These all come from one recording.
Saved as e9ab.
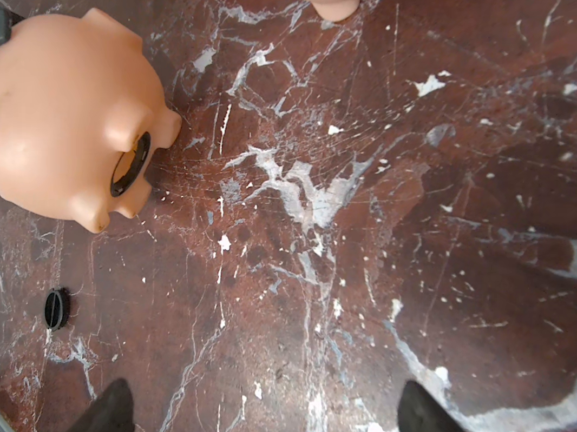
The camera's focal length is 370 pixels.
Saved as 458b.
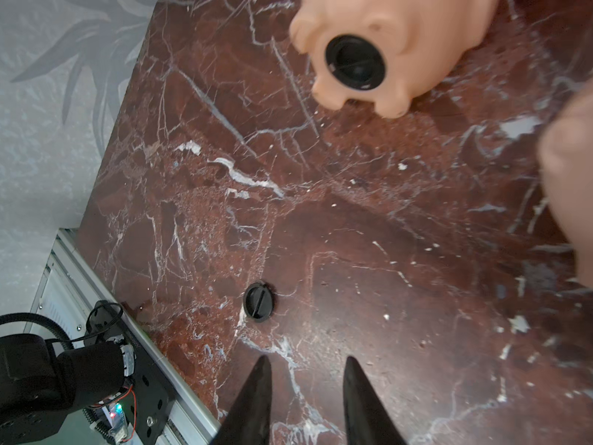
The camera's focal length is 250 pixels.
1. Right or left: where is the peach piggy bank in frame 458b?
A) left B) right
B
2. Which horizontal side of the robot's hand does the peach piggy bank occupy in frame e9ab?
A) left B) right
A
